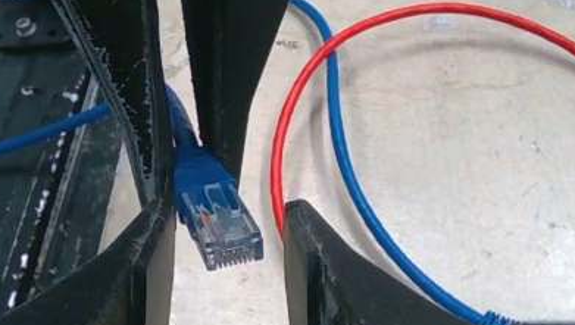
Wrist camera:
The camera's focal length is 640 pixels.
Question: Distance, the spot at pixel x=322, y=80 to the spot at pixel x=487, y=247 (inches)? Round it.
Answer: 5 in

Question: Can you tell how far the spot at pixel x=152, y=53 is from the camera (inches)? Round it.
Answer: 5 in

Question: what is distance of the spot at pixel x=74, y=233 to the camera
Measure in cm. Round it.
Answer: 33 cm

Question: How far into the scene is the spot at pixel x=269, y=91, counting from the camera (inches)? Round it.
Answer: 14 in

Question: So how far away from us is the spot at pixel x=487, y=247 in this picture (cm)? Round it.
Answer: 29 cm

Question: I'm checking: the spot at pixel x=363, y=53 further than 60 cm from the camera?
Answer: no

